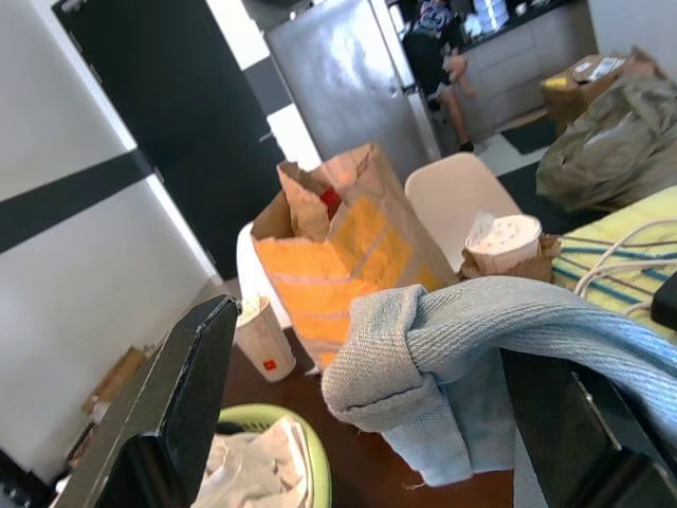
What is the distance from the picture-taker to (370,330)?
0.315 feet

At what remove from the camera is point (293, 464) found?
405 mm

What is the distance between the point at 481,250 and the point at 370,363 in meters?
0.450

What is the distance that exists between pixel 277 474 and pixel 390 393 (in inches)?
14.24

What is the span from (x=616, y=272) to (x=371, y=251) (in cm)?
31.8

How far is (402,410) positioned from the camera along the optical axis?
9.5 cm

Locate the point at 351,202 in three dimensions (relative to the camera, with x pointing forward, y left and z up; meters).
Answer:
(0.401, -0.012, 0.046)

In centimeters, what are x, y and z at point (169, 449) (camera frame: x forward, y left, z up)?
(6.6, 2.6, -3.0)

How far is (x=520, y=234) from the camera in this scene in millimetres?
503

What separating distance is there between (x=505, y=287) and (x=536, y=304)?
0.015m

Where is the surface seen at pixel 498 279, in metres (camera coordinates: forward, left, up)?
(0.100, -0.037, -0.006)

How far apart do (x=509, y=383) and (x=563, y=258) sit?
1.805ft

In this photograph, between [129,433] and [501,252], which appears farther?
[501,252]

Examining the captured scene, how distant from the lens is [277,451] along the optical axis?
1.381 feet

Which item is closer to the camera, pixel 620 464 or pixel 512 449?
pixel 620 464

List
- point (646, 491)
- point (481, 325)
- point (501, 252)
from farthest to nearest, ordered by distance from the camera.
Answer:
1. point (501, 252)
2. point (481, 325)
3. point (646, 491)

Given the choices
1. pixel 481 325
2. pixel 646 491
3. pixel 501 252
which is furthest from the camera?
pixel 501 252

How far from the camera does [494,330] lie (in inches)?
3.15

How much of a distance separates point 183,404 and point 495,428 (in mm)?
73

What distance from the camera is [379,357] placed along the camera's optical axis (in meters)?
0.090

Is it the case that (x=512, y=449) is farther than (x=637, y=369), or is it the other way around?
(x=512, y=449)

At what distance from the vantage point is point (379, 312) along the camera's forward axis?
9.9cm

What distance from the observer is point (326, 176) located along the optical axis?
0.551 meters
